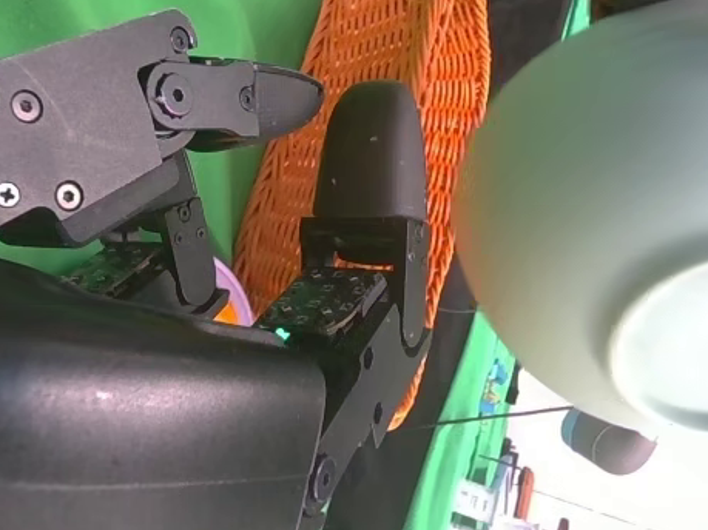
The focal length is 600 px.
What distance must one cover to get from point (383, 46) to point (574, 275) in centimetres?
16.4

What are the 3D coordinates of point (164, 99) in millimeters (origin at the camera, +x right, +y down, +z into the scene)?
(-35, -31, 108)

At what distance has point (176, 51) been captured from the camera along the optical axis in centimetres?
11.1

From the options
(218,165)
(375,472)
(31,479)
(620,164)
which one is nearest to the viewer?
(31,479)

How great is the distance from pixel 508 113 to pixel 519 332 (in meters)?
0.10

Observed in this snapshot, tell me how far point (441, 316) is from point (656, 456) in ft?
4.02

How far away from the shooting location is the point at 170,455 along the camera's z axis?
0.247ft

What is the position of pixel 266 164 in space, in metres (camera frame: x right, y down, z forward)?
(-0.050, -0.057, 0.335)

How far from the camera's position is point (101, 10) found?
0.668 ft

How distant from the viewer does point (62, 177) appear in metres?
0.09

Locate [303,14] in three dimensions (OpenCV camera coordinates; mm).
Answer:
(-30, -147, 342)

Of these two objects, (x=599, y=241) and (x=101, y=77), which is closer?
(x=101, y=77)

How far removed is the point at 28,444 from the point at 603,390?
0.23 metres

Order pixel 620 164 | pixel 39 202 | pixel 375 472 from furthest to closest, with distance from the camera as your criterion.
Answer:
pixel 375 472 > pixel 620 164 > pixel 39 202

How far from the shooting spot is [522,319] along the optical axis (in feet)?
0.84

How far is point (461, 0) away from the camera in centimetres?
38.9

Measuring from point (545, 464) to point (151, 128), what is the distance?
6.432ft

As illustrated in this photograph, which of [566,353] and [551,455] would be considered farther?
[551,455]

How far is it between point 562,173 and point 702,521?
73.90 inches

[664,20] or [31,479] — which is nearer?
[31,479]

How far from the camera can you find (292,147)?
1.087ft

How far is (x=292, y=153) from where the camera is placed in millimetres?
330

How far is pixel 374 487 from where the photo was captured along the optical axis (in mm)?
837
